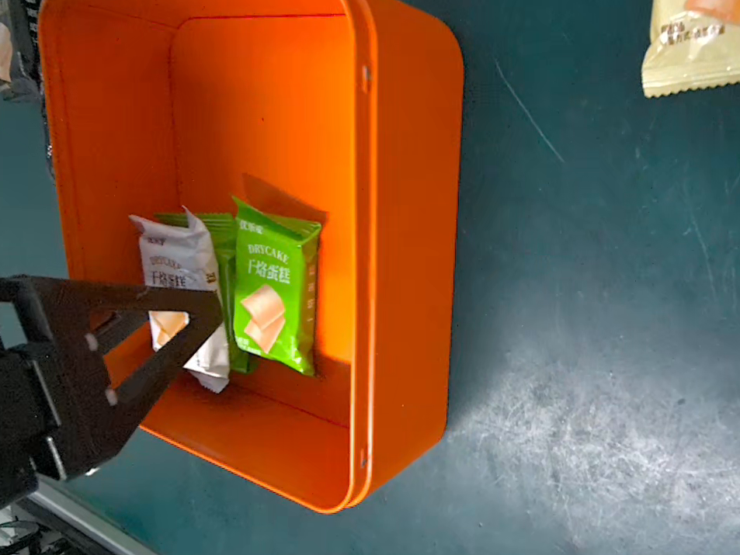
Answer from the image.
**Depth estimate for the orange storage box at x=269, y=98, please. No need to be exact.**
29 cm

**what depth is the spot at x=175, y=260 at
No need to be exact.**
30 cm

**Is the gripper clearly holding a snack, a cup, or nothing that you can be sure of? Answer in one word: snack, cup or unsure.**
Unsure

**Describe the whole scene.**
An orange box sits on a dark green, scuffed surface, with green and white snack packets inside it. A black gripper reaches in from the left, over the white packet. Part of a cream-coloured packet is visible at the top right, outside the box.

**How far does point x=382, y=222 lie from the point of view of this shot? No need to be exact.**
19 cm

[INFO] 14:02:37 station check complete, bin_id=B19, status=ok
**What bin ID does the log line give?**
The log line gives the bin ID as B19.

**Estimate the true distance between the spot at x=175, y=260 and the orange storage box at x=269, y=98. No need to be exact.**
9 cm

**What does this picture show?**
It shows a black gripper reaching over an orange box that has some wrapped snacks in it.

